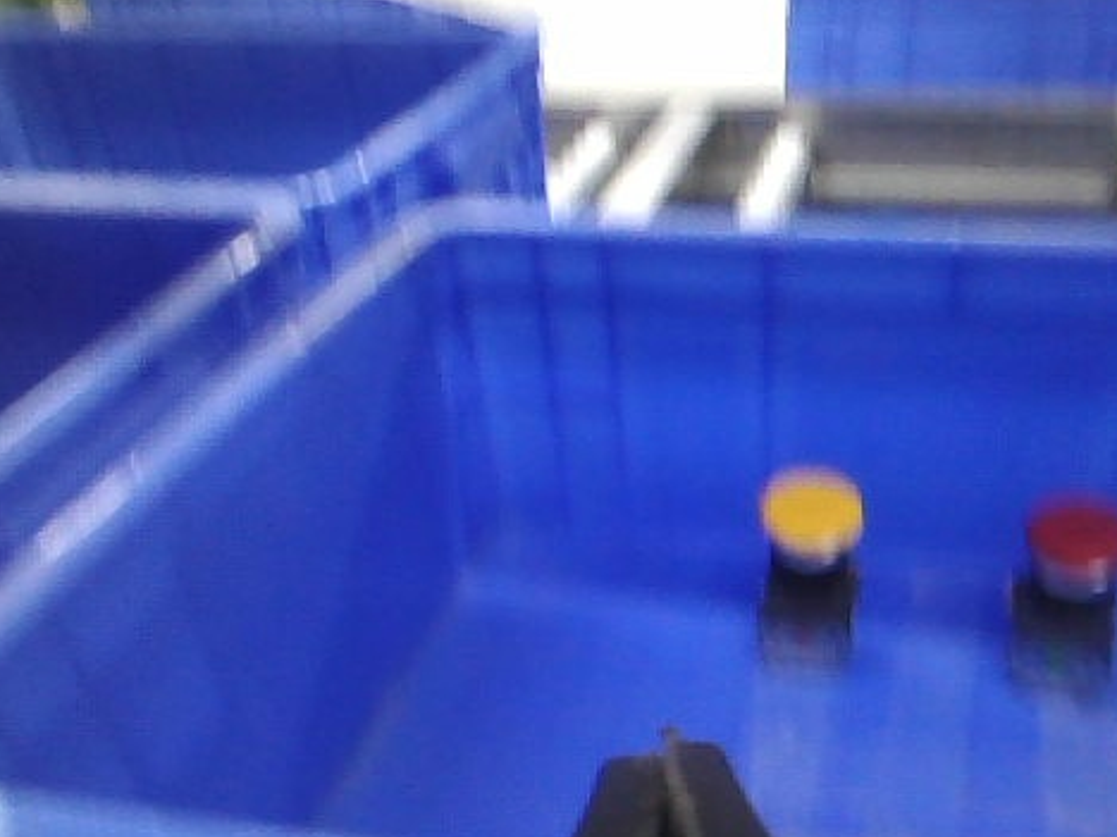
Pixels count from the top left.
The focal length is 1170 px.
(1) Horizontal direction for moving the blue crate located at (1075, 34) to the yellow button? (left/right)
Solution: left
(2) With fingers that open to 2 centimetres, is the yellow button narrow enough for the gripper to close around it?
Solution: No
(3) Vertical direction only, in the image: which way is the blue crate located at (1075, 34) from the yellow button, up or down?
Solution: up
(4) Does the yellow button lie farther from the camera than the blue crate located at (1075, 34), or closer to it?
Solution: closer
